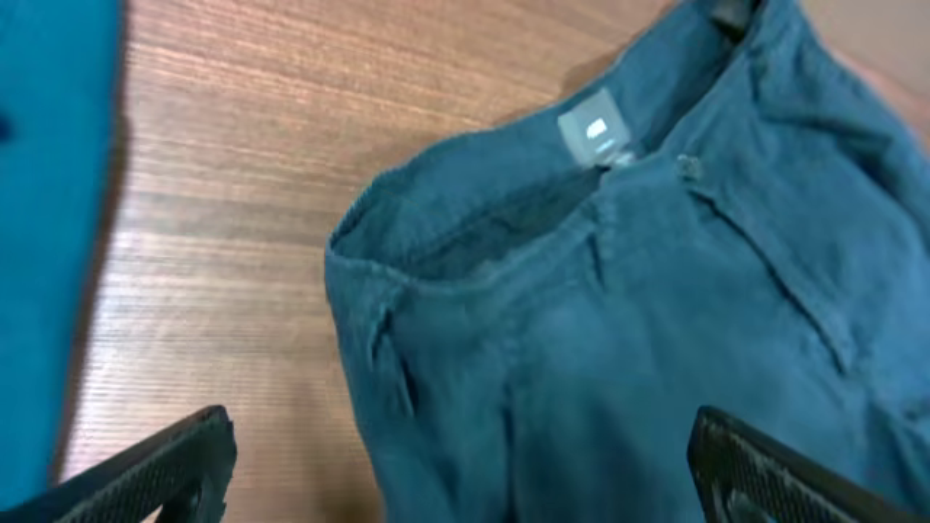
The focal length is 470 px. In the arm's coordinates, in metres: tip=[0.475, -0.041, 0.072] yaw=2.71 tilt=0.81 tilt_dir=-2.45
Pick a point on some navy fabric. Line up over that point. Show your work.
Navy fabric: pixel (60, 34)
Going straight down, the gripper lands at: (367, 409)
Offset right in the image ≈ -0.106 m
Offset up in the image ≈ 0.114 m
Image right, in the arm's axes = (cos(yaw), sin(yaw)) = (cos(2.71), sin(2.71)) = (-0.908, 0.418)
Image up, in the arm's axes = (-sin(yaw), cos(yaw)) = (-0.418, -0.908)
Move = offset right · image right + offset up · image up = -0.106 · (-0.908, 0.418) + 0.114 · (-0.418, -0.908) = (0.049, -0.148) m
Target = tip + move = (0.475, -0.041) + (0.049, -0.148) = (0.524, -0.189) m
Distance to move = √(0.049² + (-0.148)²) = 0.156 m
Lined up to begin with (within 0.02 m)? 0.156 ≥ 0.02, so no
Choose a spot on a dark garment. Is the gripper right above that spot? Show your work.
Dark garment: pixel (570, 299)
Going straight down, the gripper lands at: (367, 409)
Offset right in the image ≈ 0.087 m
Offset up in the image ≈ 0.046 m
Image right, in the arm's axes = (cos(yaw), sin(yaw)) = (cos(2.71), sin(2.71)) = (-0.908, 0.418)
Image up, in the arm's axes = (-sin(yaw), cos(yaw)) = (-0.418, -0.908)
Move = offset right · image right + offset up · image up = 0.087 · (-0.908, 0.418) + 0.046 · (-0.418, -0.908) = (-0.098, -0.005) m
Target = tip + move = (0.475, -0.041) + (-0.098, -0.005) = (0.377, -0.046) m
Distance to move = √((-0.098)² + (-0.005)²) = 0.098 m
Lined up (within 0.02 m)? 0.098 ≥ 0.02, so no
